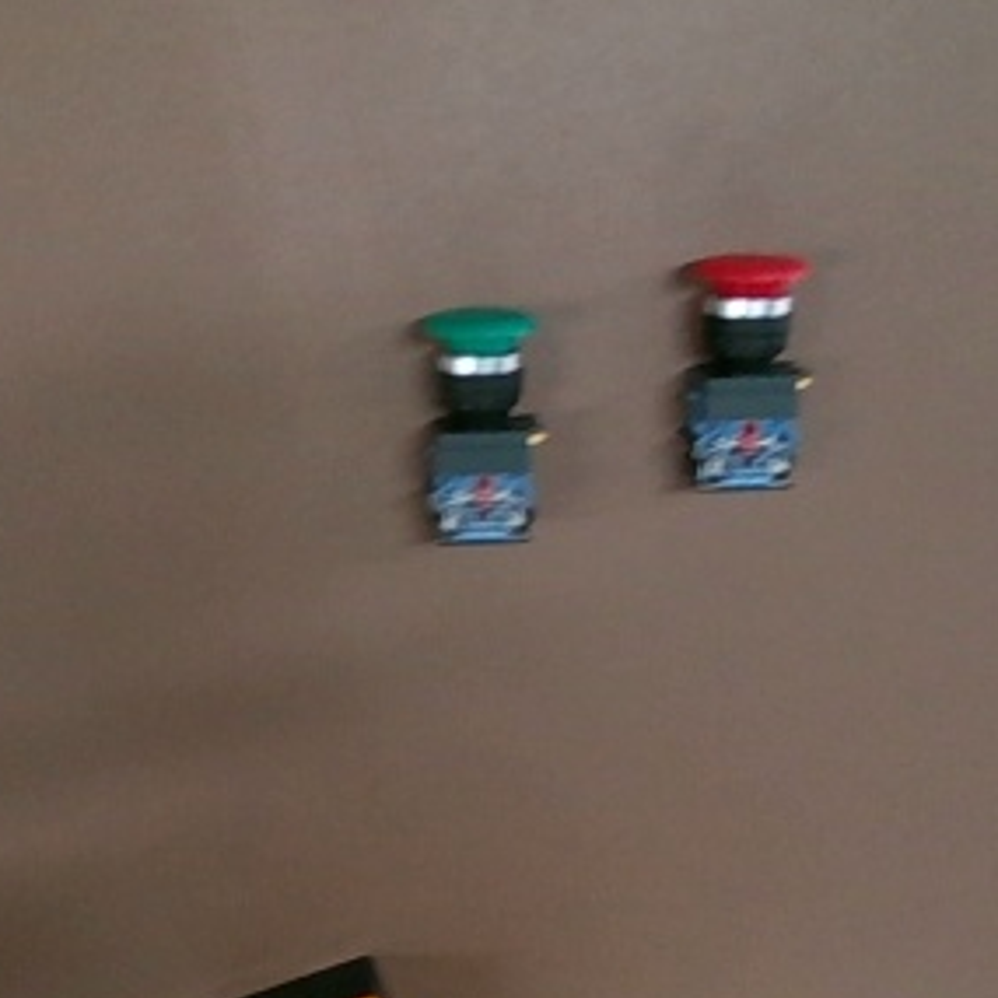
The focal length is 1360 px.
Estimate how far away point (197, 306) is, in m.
0.471
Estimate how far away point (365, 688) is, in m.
0.519
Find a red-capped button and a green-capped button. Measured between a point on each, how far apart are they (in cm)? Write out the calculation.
Red-capped button: pixel (733, 271), depth ≈ 45.1 cm
Green-capped button: pixel (477, 330), depth ≈ 45.1 cm
Offset across the image ≈ 8.8 cm
Depth offset = 45.1 - 45.1 = 0.0 cm
Straight-line distance = √(offset across the image² + depth offset²) = √(8.8² + 0.0²) = 8.8 cm
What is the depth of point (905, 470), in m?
0.501
